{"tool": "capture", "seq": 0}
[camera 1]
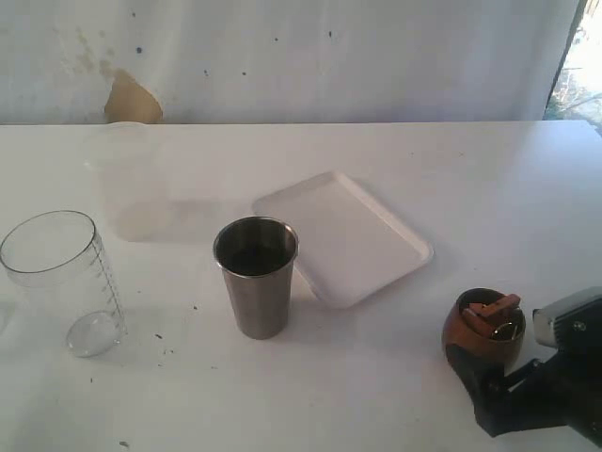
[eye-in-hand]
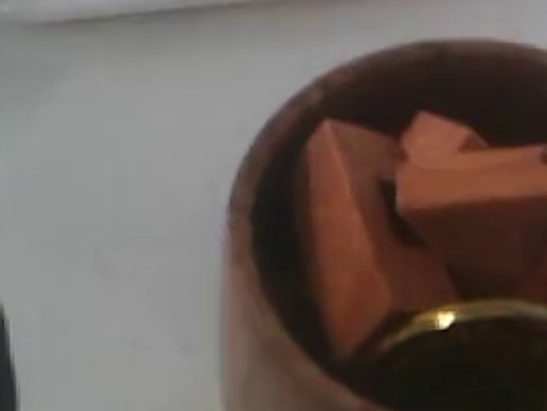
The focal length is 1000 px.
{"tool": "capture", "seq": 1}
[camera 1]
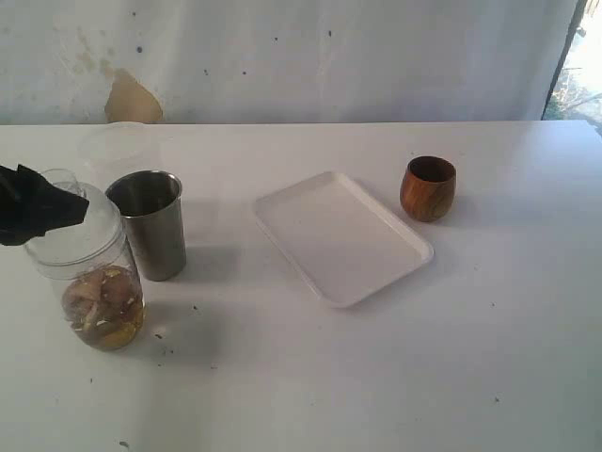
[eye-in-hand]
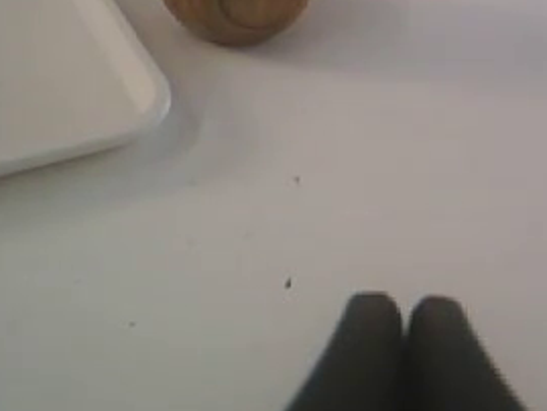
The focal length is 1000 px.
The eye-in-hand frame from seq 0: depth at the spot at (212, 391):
8.0 in
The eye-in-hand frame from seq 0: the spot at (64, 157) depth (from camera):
9.6 in
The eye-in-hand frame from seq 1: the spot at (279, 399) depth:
12.8 in
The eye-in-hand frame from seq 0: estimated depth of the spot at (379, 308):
4.8 in
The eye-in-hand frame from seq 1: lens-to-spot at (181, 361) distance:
13.3 in
